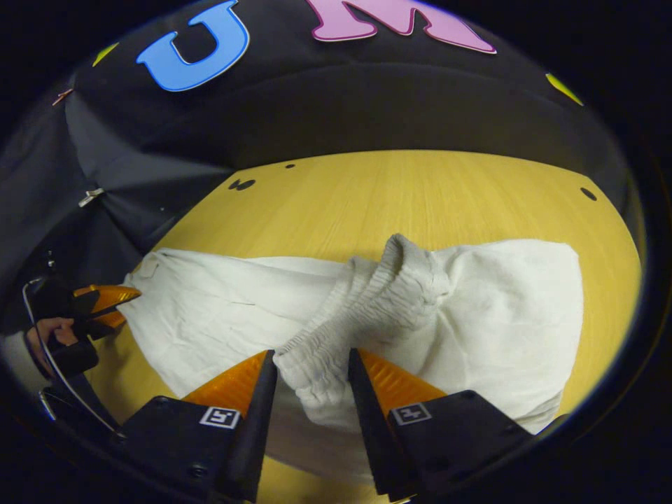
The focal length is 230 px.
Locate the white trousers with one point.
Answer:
(484, 309)

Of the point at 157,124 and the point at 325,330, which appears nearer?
the point at 325,330

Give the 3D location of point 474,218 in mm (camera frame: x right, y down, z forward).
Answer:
(181, -49, 247)

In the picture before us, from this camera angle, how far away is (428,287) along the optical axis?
154 mm

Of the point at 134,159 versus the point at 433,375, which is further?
the point at 134,159

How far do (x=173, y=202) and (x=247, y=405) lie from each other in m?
0.72

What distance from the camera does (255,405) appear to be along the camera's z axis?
0.07 metres

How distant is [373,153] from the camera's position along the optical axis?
0.45m

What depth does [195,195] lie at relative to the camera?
1.863 ft

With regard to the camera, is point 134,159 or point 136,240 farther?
point 136,240

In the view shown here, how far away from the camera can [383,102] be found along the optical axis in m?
0.31

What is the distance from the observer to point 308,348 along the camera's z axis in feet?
0.45

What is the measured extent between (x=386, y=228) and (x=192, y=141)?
1.756 feet

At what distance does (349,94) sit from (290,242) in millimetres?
317

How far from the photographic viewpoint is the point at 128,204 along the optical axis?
467 millimetres

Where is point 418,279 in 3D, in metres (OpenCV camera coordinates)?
(0.061, 0.022, 0.154)

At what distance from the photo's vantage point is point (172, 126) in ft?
1.16

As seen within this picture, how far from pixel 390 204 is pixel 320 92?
0.27m
